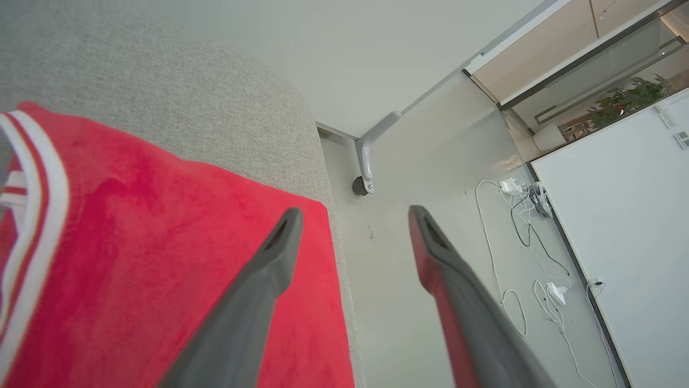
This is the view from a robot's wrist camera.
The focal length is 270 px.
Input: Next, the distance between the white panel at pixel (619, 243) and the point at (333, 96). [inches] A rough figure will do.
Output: 117
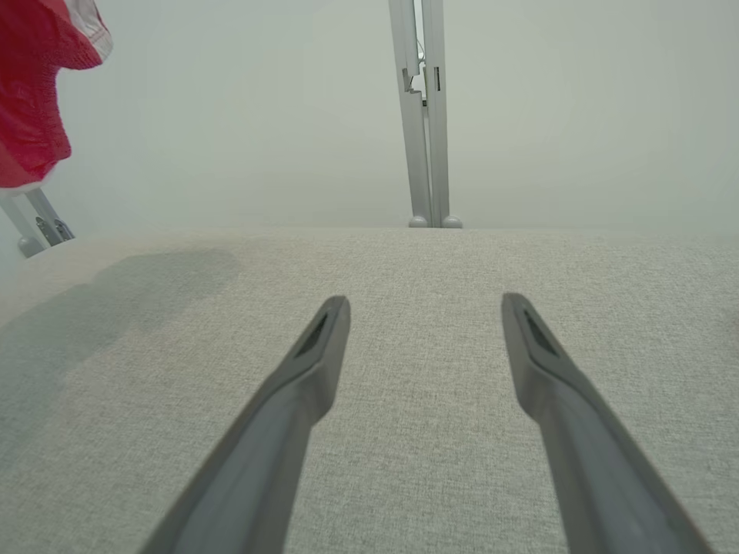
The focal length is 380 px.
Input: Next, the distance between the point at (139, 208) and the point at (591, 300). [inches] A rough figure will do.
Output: 40
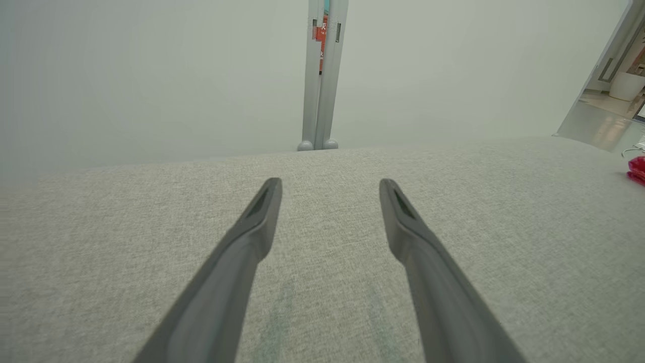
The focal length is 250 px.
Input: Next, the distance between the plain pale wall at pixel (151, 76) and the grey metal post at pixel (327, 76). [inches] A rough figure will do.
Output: 14
